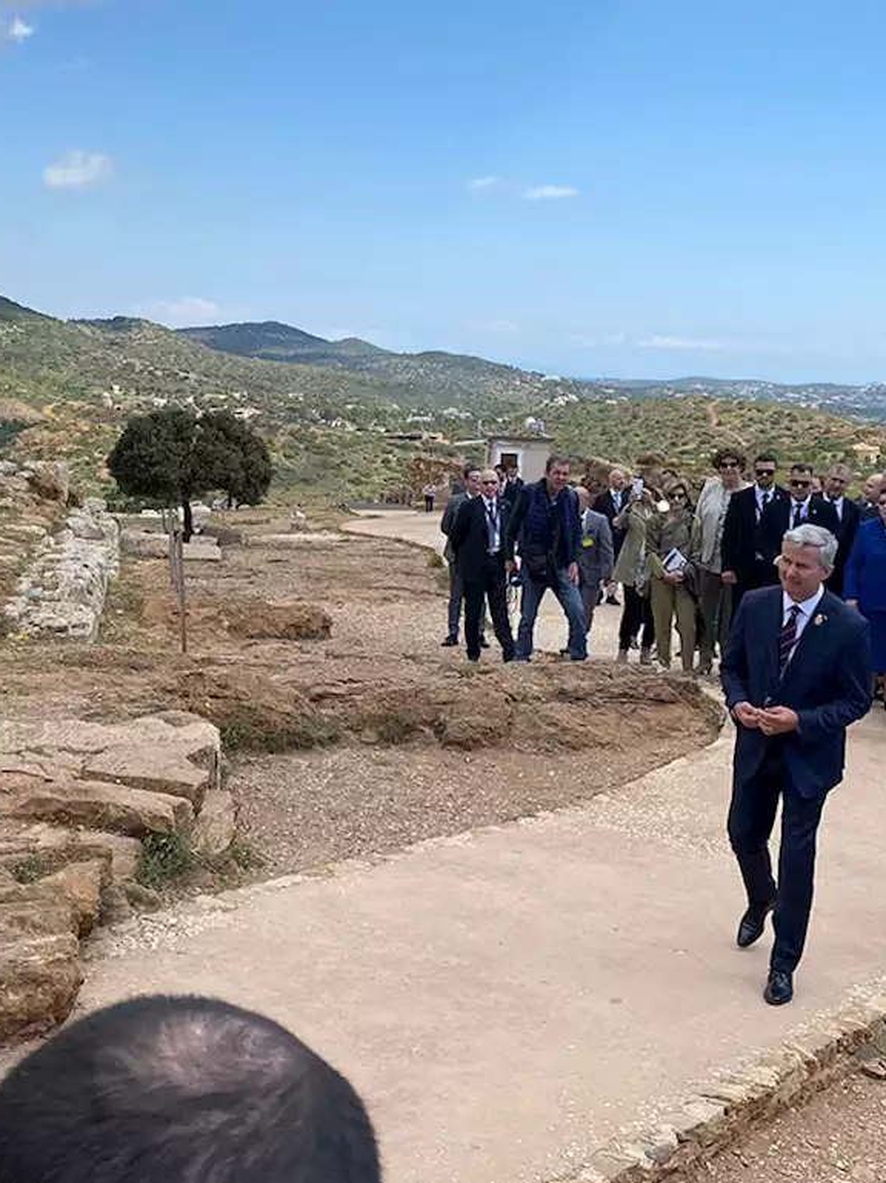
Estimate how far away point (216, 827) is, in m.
6.50
